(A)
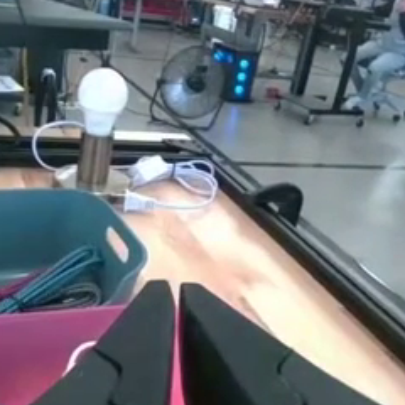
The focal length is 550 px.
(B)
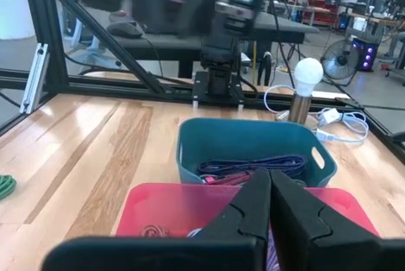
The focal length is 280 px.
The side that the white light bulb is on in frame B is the right.
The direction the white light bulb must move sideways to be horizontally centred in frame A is right.
